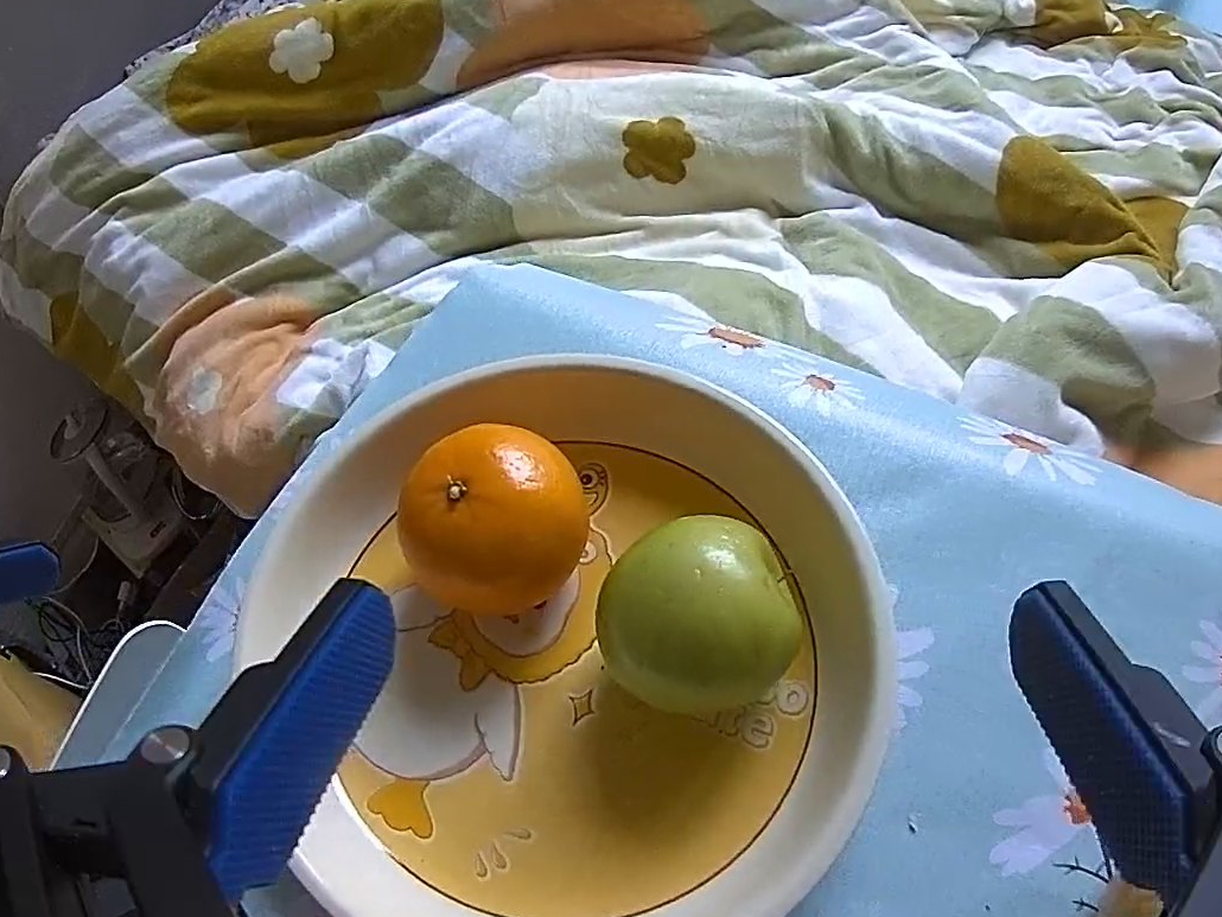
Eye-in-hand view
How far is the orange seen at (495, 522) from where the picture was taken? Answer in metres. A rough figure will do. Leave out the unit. 0.19
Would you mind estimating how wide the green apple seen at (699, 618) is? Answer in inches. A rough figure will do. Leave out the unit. 2
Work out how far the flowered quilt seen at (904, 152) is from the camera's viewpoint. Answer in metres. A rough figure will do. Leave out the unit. 0.59
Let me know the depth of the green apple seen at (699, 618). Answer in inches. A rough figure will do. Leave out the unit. 7
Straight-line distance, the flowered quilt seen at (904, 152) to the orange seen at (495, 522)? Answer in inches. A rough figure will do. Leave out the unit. 21
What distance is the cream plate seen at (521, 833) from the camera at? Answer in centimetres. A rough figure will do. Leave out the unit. 18
